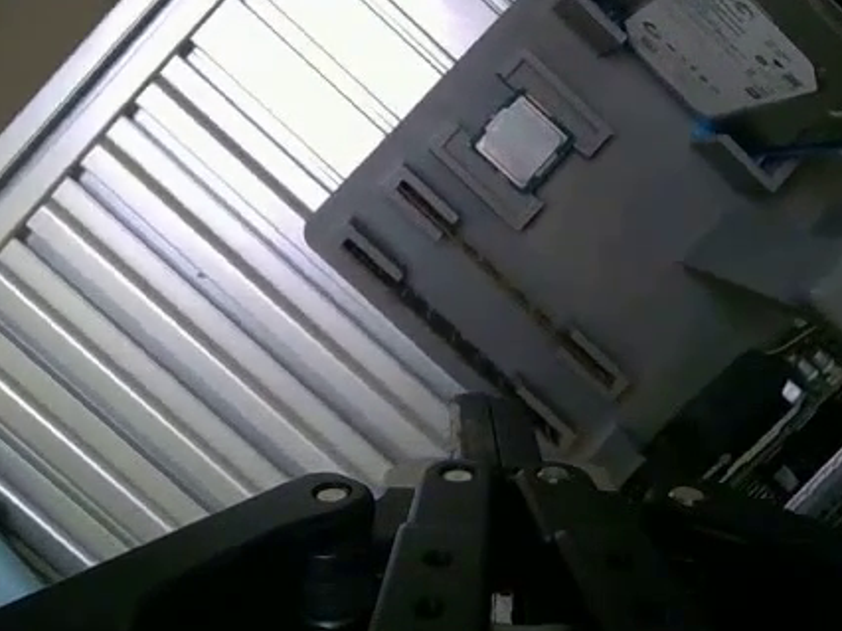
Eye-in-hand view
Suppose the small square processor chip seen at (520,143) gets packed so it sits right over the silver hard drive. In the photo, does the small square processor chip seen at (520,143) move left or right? Right.
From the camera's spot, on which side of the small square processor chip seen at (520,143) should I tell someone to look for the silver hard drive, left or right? Right.
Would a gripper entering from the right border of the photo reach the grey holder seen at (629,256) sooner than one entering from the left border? Yes.
